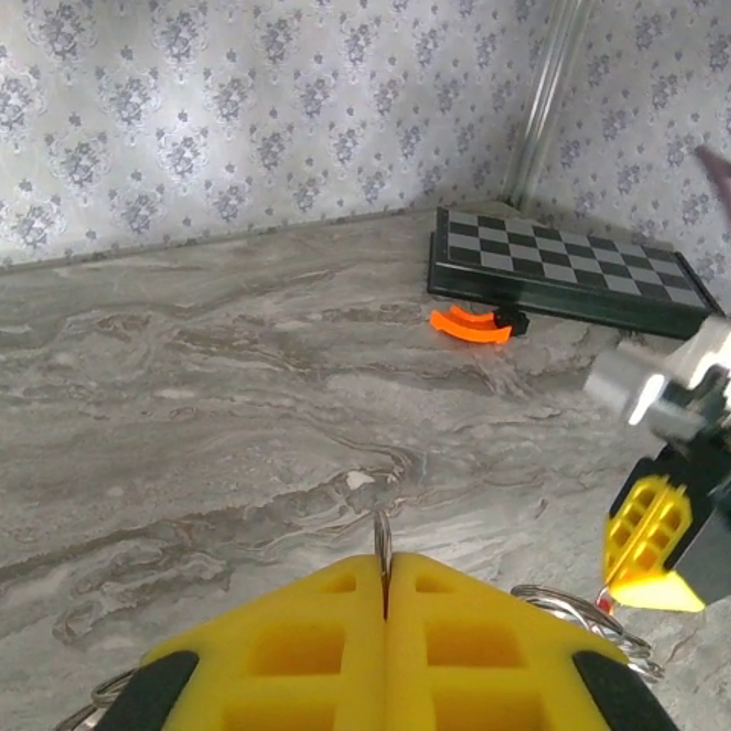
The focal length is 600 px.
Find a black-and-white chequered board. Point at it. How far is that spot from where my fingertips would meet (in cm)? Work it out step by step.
Where the fingertips would meet: pixel (382, 591), depth ~ 9.3 cm
Black-and-white chequered board: pixel (527, 265), depth ~ 74.0 cm
Forward = object depth - fingertip depth = 74.0 - 9.3 = 64.7 cm
Right of the fingertips ~ 18.8 cm
Down from the fingertips ~ -16.0 cm
Total distance = sqrt(forward**2 + right**2 + down**2) = sqrt(64.7**2 + 18.8**2 + (-16.0)**2) = 69.2 cm
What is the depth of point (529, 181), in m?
1.06
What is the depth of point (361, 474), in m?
0.48
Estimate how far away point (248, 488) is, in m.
0.45
